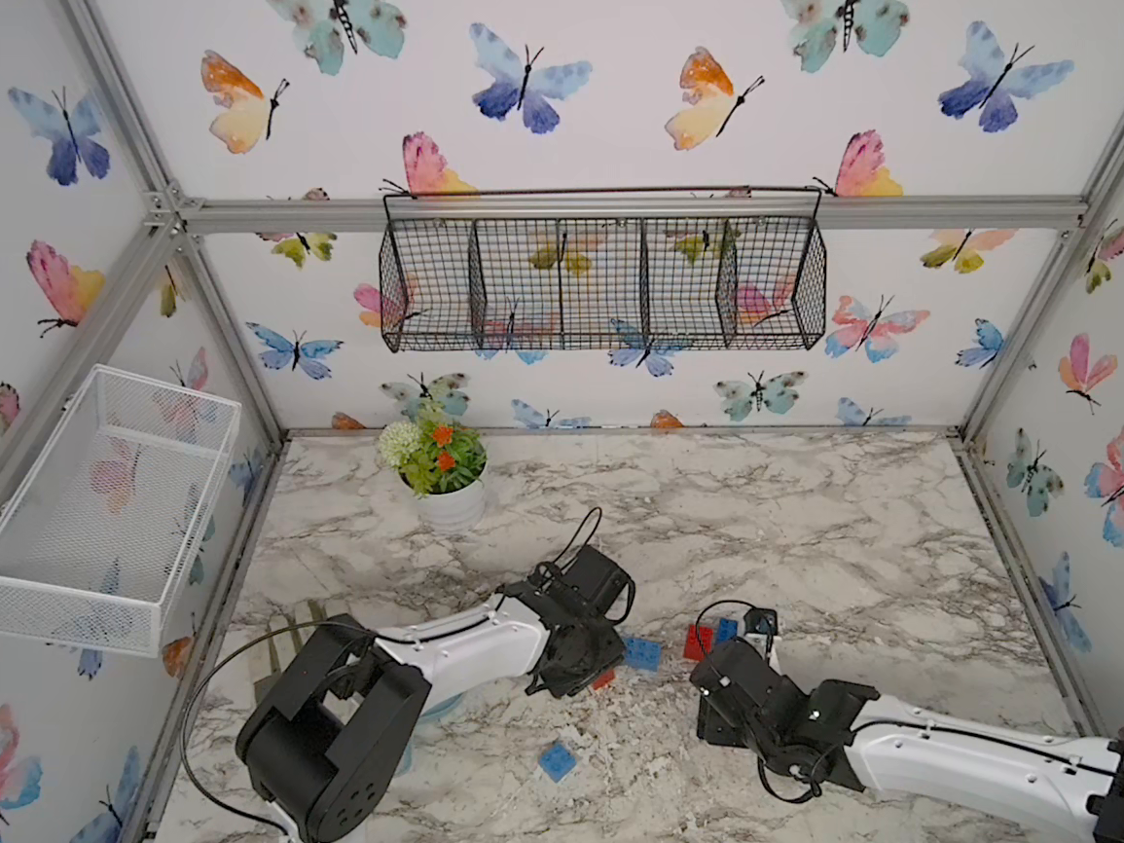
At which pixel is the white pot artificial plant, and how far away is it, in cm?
(446, 466), 99.2 cm
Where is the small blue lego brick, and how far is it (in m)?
(558, 761), 0.872 m
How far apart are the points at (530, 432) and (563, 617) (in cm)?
62.0
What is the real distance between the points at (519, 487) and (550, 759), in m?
0.44
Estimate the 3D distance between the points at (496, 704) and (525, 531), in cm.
27.5
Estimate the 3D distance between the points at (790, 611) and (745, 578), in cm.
7.8
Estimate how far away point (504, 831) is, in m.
0.84
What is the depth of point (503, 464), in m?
1.19
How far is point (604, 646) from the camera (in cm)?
84.4
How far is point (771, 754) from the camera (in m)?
0.64
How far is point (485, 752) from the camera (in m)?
0.89
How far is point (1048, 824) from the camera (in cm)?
48.0
